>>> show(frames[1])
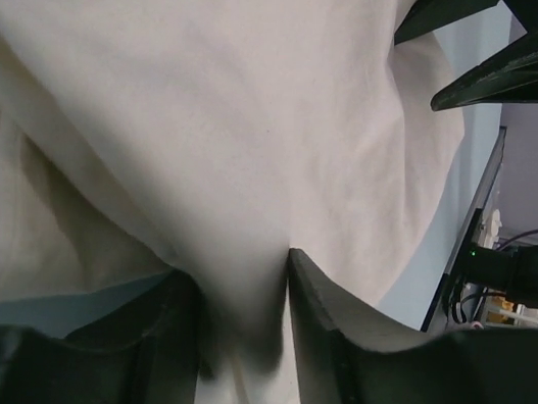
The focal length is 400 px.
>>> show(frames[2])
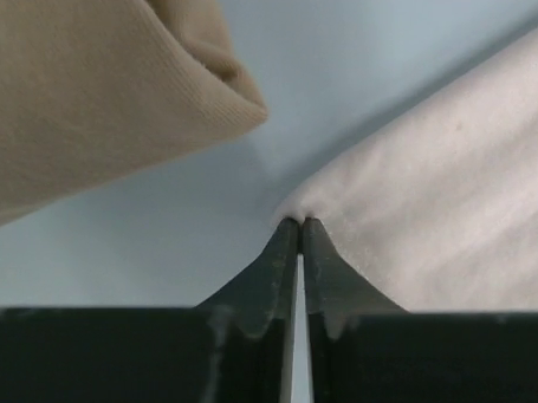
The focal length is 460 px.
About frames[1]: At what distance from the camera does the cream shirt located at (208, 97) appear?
111 mm
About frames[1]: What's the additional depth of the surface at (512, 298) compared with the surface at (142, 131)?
510 mm
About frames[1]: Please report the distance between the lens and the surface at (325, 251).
190 mm
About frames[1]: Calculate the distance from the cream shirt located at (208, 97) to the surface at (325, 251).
104 mm
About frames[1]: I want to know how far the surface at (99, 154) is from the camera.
89 mm
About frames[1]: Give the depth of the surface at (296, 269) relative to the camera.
123 mm
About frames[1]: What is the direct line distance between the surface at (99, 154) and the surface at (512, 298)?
667 mm
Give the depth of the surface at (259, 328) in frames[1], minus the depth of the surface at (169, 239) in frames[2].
-36 mm
